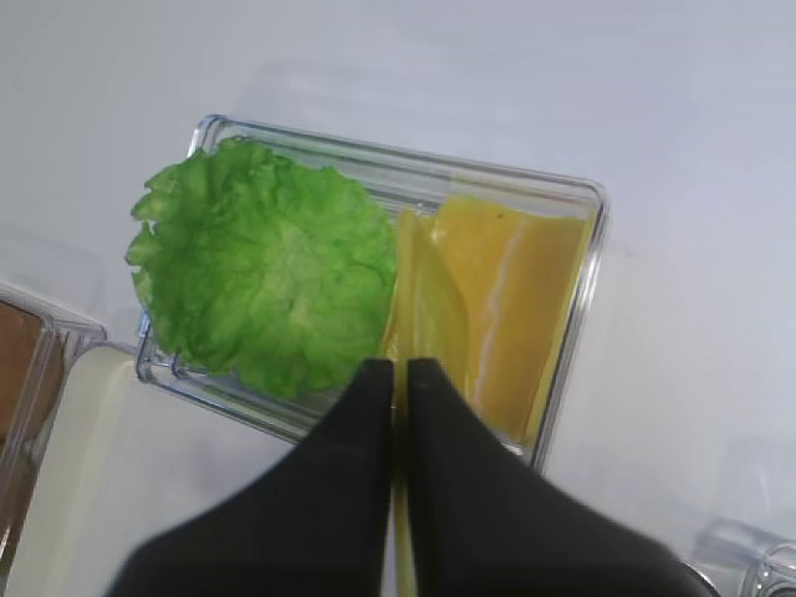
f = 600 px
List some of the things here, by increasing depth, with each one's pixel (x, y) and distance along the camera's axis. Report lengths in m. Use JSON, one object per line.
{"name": "clear plastic container", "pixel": [741, 560], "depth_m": 0.253}
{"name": "green lettuce leaf", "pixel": [259, 265], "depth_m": 0.312}
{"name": "clear plastic tray", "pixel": [398, 179], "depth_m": 0.324}
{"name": "clear plastic container", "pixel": [40, 342], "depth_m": 0.389}
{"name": "brown patty", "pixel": [20, 331], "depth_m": 0.393}

